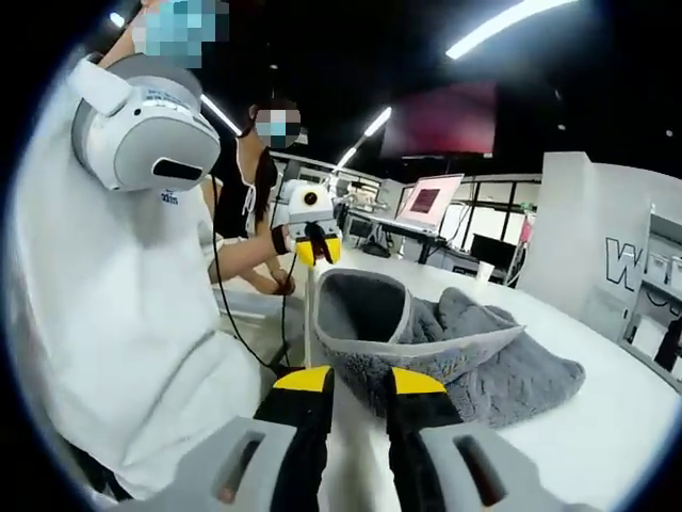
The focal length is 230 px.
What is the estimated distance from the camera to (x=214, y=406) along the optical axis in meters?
0.156

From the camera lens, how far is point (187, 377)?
156mm

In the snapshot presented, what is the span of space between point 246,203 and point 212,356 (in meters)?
0.660

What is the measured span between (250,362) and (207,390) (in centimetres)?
11.5

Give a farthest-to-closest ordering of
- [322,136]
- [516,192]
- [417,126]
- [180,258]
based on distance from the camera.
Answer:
[322,136] > [516,192] > [417,126] > [180,258]

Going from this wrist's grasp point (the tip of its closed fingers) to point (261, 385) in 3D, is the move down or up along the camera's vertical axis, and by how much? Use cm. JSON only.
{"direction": "down", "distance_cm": 10.5}

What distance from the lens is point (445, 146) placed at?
0.685 m

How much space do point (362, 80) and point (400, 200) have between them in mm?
3792

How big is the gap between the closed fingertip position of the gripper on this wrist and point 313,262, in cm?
18.5

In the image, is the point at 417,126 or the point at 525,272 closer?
the point at 417,126

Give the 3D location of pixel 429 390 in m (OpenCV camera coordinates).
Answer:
(0.033, 0.053, 0.082)

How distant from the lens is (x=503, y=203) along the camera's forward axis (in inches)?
134.56

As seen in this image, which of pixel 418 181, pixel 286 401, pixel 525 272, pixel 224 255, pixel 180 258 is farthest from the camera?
pixel 525 272

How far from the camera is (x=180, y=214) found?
21.8cm

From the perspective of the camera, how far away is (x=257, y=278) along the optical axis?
723 mm

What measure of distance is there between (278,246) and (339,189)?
21.458 ft

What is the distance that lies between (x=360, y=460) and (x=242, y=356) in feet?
0.787

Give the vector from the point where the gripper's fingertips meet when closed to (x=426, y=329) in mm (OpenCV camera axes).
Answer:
(69, 14, 107)

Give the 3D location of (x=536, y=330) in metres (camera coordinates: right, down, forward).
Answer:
(0.420, 0.146, 0.377)

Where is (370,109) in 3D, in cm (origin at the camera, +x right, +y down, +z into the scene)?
(27.0, -263.0, 309.3)

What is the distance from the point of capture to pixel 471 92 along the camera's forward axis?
0.563 metres

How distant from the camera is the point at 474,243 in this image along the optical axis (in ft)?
12.031

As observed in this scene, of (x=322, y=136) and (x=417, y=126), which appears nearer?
(x=417, y=126)

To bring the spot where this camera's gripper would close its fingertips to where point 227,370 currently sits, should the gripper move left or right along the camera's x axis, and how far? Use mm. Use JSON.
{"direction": "left", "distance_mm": 162}

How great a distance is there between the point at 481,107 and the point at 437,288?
2.151ft

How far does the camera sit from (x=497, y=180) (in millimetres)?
3589

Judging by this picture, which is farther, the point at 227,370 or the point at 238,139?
the point at 238,139
